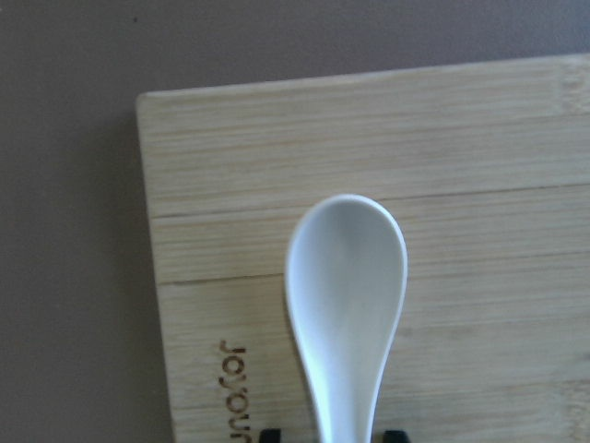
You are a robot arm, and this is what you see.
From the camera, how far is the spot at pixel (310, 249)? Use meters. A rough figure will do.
0.13
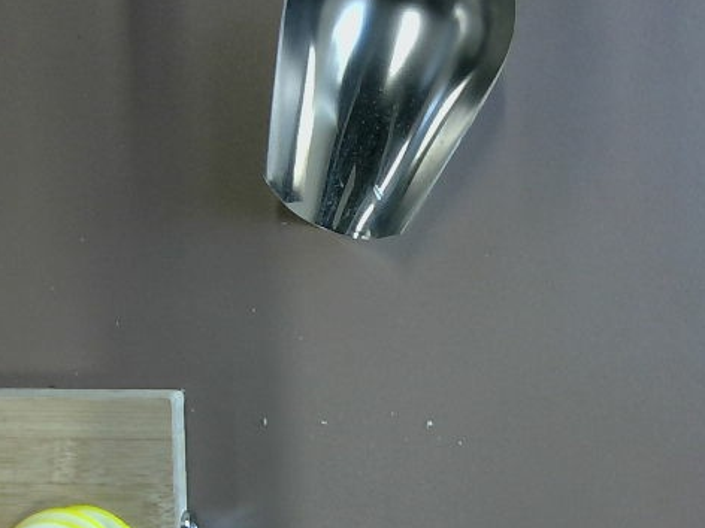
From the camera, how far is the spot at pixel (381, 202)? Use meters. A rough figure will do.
0.32
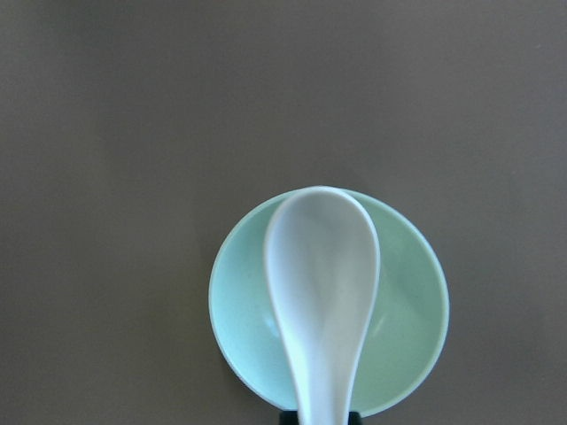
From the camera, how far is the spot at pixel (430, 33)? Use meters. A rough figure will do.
0.26
